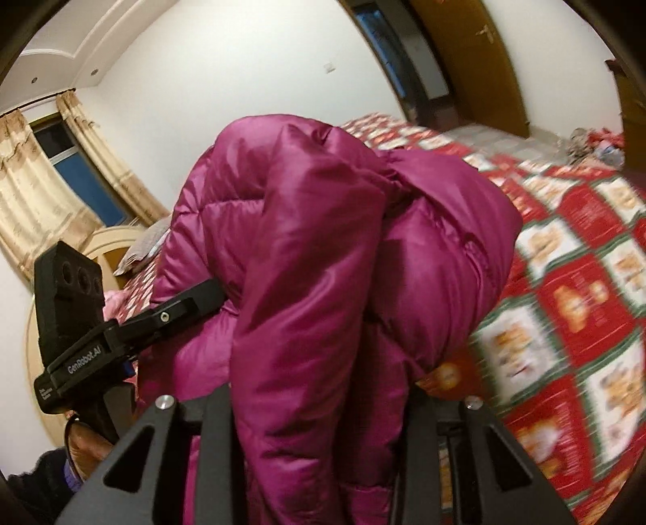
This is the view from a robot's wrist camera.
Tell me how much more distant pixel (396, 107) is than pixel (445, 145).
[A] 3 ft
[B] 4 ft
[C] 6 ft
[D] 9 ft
B

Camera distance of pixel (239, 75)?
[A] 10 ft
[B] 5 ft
B

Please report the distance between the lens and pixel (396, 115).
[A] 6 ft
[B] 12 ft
A

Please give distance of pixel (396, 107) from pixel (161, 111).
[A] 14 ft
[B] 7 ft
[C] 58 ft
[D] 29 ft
B

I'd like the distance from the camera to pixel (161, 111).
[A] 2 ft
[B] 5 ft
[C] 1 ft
B

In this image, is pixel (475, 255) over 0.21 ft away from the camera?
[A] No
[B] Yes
B

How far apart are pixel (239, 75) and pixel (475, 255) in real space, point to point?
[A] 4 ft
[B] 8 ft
B

